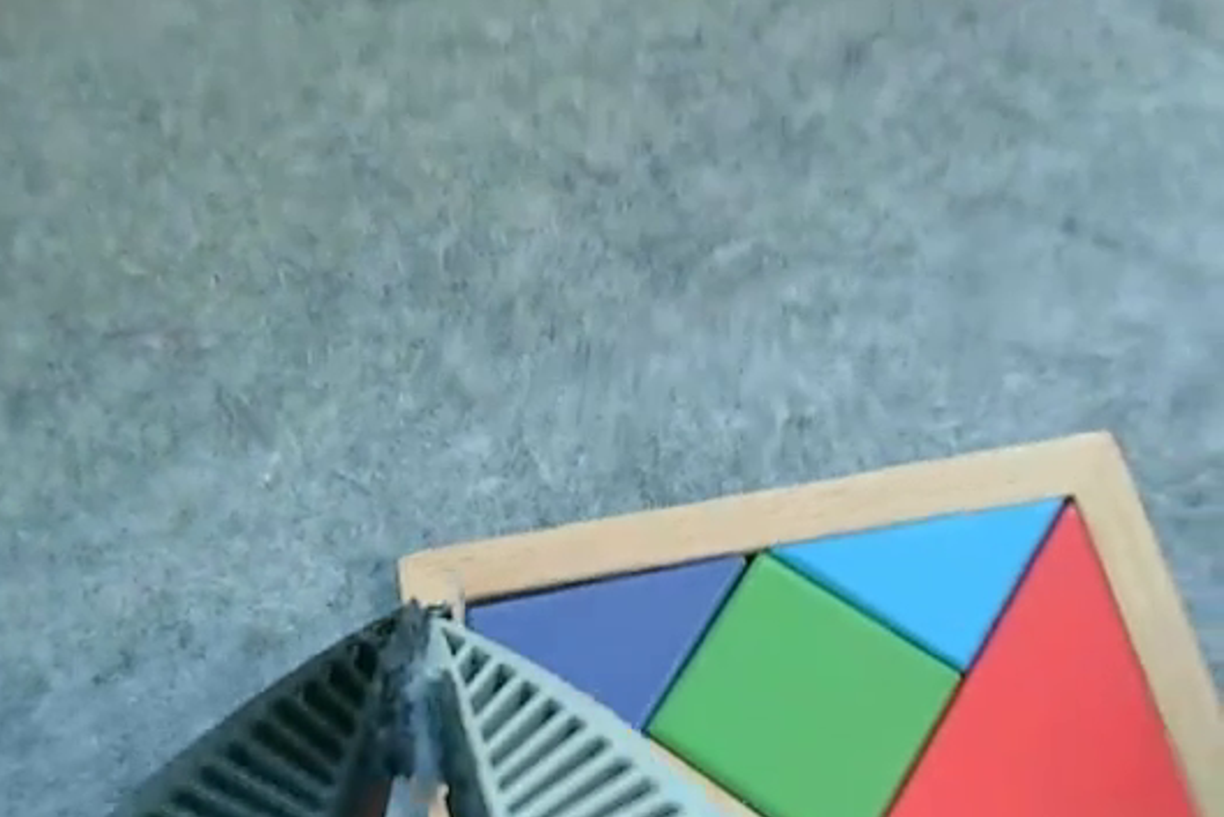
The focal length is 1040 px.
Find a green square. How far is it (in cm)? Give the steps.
Position in the image: (806, 704)
Opposite edges: (746, 802), (863, 613)
Span in pixels = √((863 - 746)² + (802 - 613)²) = 222 px
Real span ≈ 3.5 cm
Depth = focal length · real span / span in pixels = 1040 · 3.5 / 222 = 16.4 cm
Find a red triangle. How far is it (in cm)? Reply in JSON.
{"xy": [1040, 774], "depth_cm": 15.5}
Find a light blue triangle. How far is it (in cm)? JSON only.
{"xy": [912, 570], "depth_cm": 16.9}
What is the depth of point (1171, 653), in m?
0.161
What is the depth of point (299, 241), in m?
0.219
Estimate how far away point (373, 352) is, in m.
0.207
